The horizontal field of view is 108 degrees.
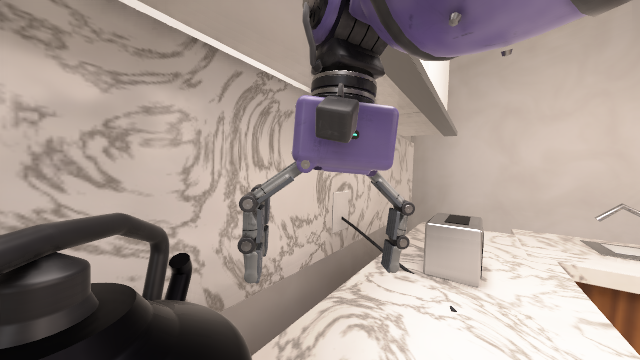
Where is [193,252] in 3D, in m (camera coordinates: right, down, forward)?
(-0.282, 0.162, 0.524)

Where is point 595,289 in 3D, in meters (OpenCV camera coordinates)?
(1.160, 0.461, 0.990)

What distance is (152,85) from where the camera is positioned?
44.5 cm

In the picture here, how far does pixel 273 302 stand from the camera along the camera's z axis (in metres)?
0.95

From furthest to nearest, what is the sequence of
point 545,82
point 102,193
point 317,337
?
point 545,82 > point 317,337 > point 102,193

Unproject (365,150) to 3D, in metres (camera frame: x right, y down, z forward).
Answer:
(0.039, -0.025, 0.199)

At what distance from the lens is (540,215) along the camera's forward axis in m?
2.06

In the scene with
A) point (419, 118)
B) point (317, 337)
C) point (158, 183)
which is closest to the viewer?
point (158, 183)

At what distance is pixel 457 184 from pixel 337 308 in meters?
2.27

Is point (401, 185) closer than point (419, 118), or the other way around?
point (419, 118)

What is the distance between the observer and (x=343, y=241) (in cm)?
111.1

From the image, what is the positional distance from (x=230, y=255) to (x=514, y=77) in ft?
9.08

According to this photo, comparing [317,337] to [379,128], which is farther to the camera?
[317,337]

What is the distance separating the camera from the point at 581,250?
3.873ft

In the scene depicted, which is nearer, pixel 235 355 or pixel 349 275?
pixel 235 355

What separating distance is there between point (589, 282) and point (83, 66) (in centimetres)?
169.1

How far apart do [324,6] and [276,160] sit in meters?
0.55

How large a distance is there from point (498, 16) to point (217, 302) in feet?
2.26

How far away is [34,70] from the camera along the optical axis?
0.33 metres

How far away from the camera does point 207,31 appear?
484 millimetres

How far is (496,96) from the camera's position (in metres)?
2.22

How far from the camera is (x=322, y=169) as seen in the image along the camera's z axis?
8.34 inches
